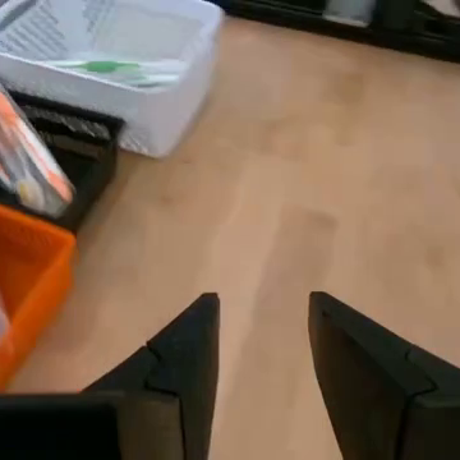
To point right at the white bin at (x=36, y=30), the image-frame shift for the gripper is up.
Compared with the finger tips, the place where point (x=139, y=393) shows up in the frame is lower.
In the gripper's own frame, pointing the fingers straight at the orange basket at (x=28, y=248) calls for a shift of 15.2 centimeters to the left and 5.7 centimeters down.
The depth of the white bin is 42.0 centimeters.
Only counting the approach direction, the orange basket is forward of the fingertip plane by 18.0 centimeters.
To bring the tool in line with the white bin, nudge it left.
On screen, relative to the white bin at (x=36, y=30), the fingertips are lower.
